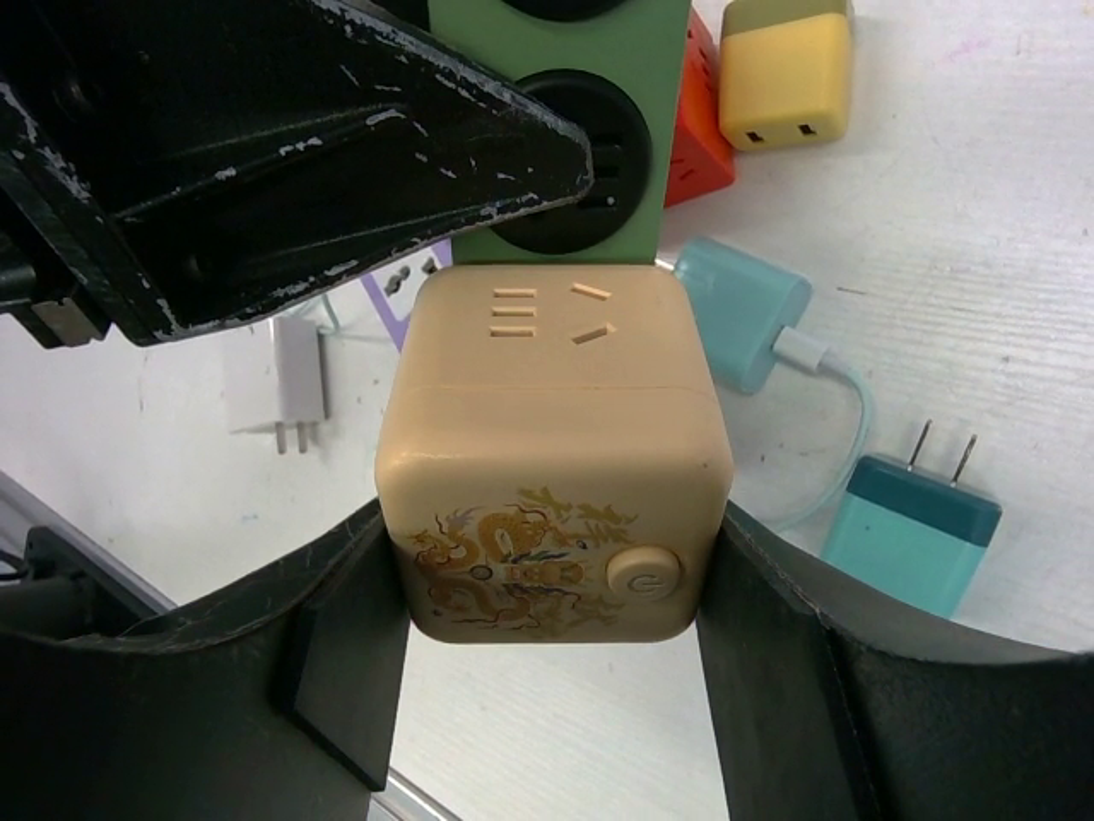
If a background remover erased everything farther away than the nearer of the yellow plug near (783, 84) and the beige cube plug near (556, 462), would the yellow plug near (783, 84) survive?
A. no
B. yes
A. no
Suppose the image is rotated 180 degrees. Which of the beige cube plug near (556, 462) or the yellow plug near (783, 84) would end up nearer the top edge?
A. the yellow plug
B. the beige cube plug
B. the beige cube plug
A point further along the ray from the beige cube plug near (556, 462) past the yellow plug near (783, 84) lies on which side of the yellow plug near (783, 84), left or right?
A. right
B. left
A. right
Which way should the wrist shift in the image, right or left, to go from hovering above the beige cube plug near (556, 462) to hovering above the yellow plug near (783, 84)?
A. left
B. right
B. right
